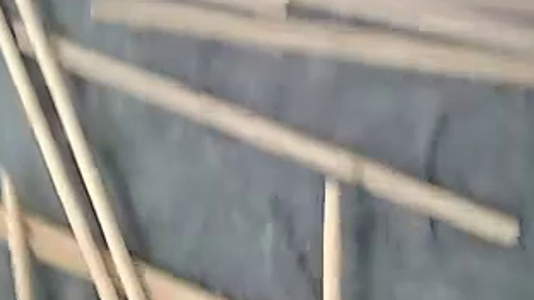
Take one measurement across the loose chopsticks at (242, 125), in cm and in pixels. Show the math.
Physical span ≈ 17.1 cm
Edges: (60, 52), (519, 236)
Apparent span = √((519 - 60)² + (236 - 52)²) = 495 px
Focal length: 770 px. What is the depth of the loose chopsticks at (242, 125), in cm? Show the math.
Distance = focal length · physical span / apparent span = 770 · 17.1 / 495 = 26.6 cm
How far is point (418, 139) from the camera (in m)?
0.24
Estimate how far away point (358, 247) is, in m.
0.25
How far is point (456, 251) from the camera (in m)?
0.24
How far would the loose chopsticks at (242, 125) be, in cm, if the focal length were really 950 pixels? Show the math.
Distance = focal length · physical span / apparent span = 950 · 17.1 / 495 = 32.8 cm
